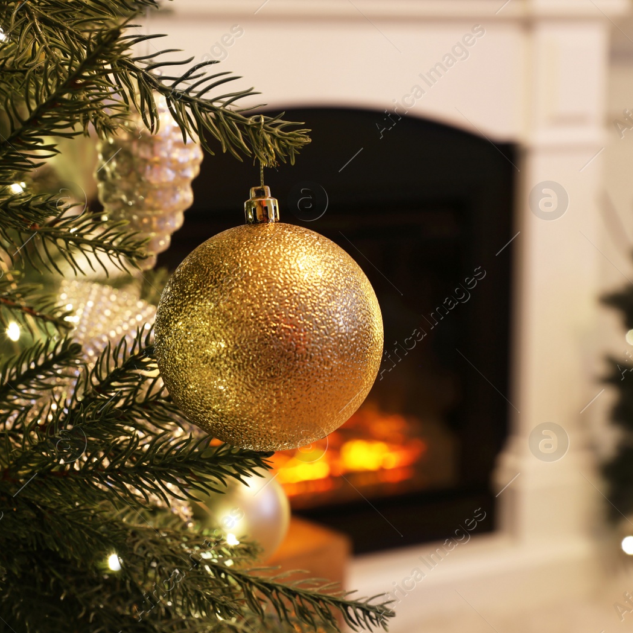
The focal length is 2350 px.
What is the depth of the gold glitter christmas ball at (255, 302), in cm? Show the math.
Edge pixels: (340, 247), (195, 425)
Actual span ≈ 8.1 cm
Span in the image = √((340 - 195)² + (425 - 247)²) = 230 px
Depth = focal length × actual span / span in the image = 2350 × 8.1 / 230 = 82.8 cm
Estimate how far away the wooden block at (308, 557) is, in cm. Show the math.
Edge pixels: (265, 562), (345, 585)
Actual span ≈ 6.1 cm
Span in the image = √((345 - 265)² + (585 - 562)²) = 83 px
Depth = focal length × actual span / span in the image = 2350 × 6.1 / 83 = 172.7 cm
